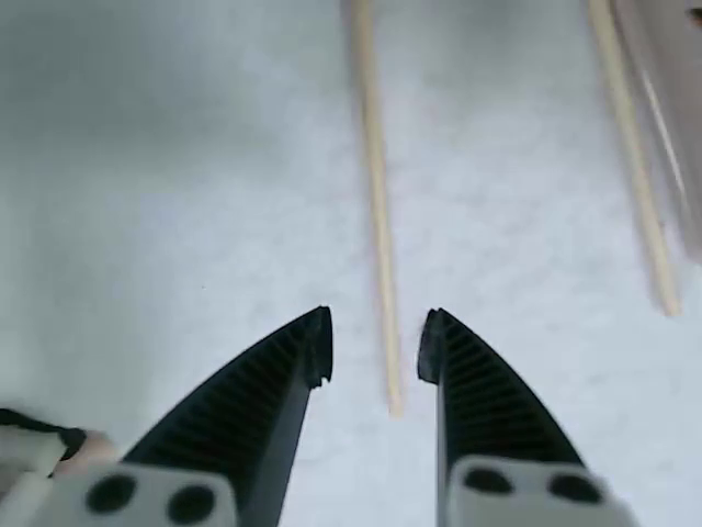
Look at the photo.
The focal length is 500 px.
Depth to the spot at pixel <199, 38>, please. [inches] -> Approx. 6.4 in
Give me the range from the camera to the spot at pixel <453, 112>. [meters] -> Approx. 0.177 m
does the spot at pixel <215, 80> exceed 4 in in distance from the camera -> Yes
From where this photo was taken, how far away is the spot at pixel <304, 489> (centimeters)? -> Approx. 23.9 cm
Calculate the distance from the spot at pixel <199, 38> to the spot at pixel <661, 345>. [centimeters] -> Approx. 22.6 cm
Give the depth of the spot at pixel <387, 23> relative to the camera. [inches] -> Approx. 6.4 in
